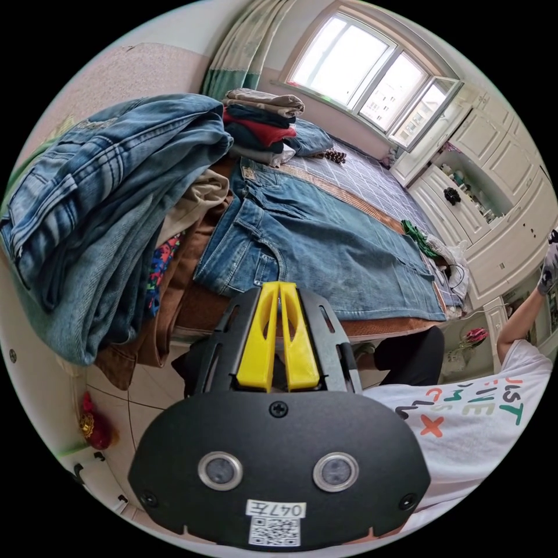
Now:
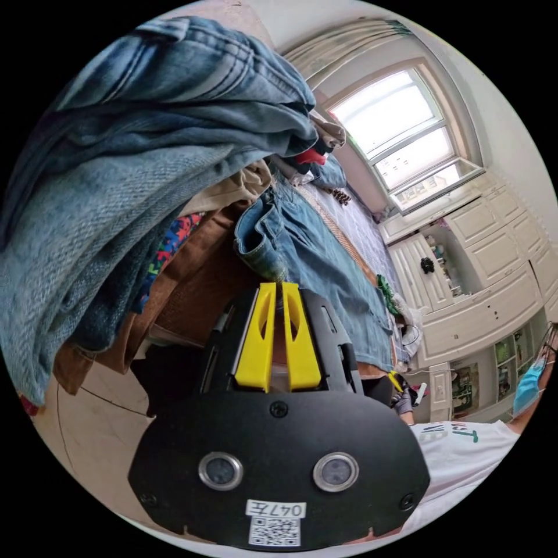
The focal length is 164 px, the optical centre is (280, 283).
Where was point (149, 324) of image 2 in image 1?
[168, 326]
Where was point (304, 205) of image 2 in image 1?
[291, 181]
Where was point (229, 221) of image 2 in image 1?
[213, 228]
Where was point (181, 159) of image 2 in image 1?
[121, 227]
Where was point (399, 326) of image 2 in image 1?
[441, 269]
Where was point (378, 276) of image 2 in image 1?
[403, 222]
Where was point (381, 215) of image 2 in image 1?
[389, 159]
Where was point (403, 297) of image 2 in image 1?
[439, 237]
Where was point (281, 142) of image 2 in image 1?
[196, 159]
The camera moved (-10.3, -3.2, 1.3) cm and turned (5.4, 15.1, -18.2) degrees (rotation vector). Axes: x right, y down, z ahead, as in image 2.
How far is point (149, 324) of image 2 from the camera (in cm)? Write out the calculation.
Match in image 1: (168, 326)
Lens distortion: too large to triangulate
Depth by eye ~ 16.5 cm
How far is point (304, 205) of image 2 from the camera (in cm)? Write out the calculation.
Match in image 1: (291, 181)
Lens distortion: too large to triangulate
Depth by eye ~ 67.1 cm
